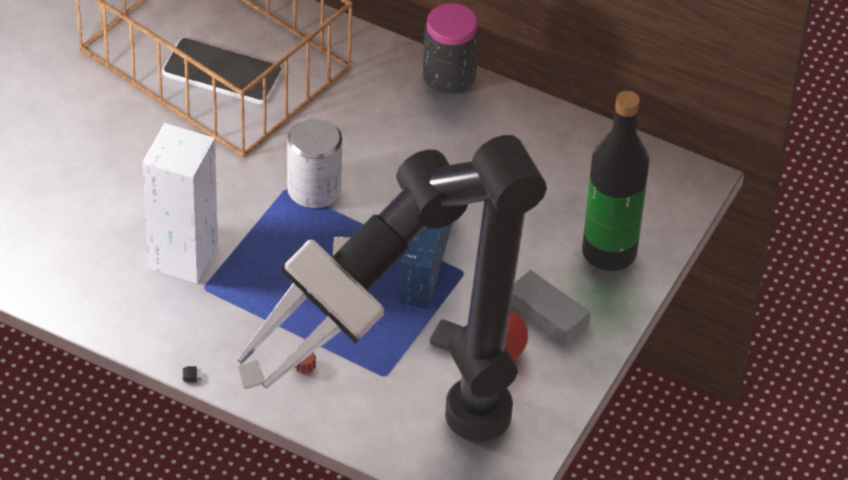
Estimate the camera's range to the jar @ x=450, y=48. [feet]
14.3
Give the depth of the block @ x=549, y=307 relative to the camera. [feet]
13.6
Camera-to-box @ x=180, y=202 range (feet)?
13.3
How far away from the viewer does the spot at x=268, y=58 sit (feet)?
14.6
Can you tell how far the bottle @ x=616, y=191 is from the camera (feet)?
13.4
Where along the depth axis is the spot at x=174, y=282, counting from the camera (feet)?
13.7
